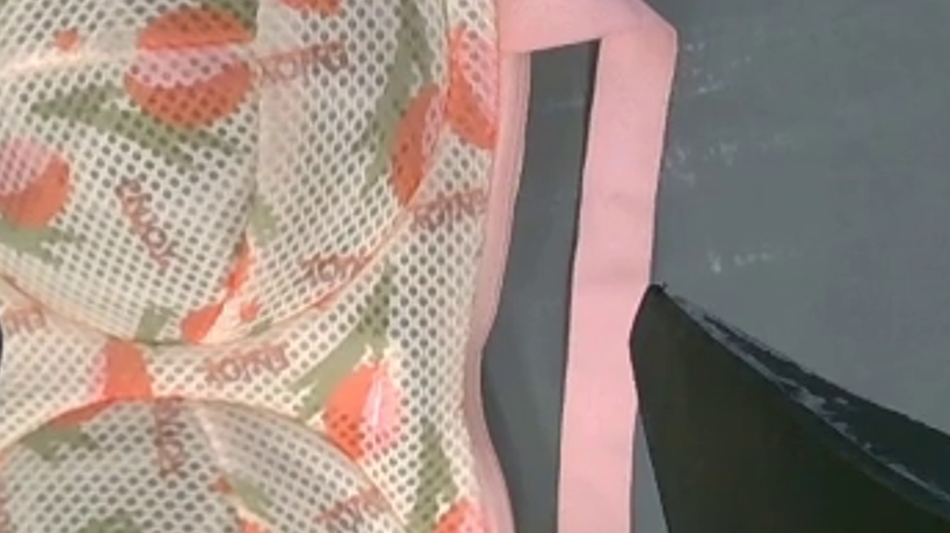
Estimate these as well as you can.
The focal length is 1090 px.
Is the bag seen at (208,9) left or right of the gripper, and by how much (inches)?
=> 1.0 in left
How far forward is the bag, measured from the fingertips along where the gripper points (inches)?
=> about 4.3 in
